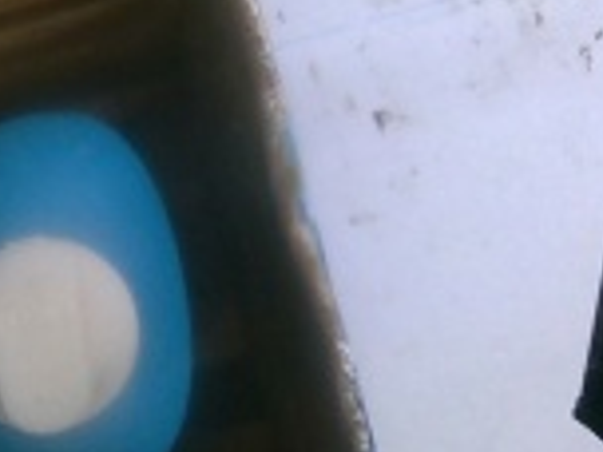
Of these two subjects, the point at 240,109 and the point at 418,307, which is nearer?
the point at 240,109

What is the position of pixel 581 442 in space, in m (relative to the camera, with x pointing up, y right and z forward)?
(-0.084, 0.107, 0.365)

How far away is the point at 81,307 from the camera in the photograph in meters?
0.14

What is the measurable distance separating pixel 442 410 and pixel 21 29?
222 millimetres

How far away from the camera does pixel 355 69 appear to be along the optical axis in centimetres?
35.9

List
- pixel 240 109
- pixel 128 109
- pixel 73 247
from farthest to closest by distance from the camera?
1. pixel 128 109
2. pixel 240 109
3. pixel 73 247

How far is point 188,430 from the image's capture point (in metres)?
0.33

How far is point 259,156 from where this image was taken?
19.1 centimetres

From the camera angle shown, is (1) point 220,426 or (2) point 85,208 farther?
(1) point 220,426

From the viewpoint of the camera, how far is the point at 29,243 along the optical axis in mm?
147

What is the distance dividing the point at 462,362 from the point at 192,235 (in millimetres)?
118

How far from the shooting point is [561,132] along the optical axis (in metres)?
0.37

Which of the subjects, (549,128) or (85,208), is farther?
(549,128)

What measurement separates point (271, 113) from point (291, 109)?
0.575ft

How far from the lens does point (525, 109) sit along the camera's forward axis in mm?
371

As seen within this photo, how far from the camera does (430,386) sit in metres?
0.35

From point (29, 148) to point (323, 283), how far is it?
6.7cm

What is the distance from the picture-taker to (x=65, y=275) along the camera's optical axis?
0.14 metres

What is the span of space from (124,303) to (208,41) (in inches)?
3.80

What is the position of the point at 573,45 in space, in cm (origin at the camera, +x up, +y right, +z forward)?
(7.5, 10.9, 37.7)

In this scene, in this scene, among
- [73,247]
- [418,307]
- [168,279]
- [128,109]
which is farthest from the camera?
[418,307]

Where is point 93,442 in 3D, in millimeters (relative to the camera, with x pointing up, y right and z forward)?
(-39, -38, 154)
